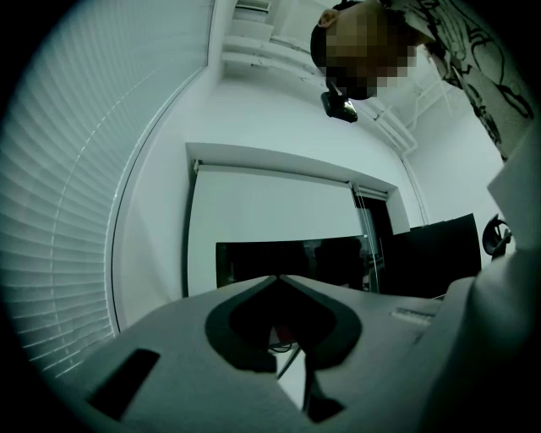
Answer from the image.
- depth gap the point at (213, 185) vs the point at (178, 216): 4.2 inches.
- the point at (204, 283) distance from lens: 21.6 inches.
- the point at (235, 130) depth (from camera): 27.3 inches.
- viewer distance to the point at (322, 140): 36.6 inches.
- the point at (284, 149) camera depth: 29.7 inches.
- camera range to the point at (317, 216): 33.6 inches.
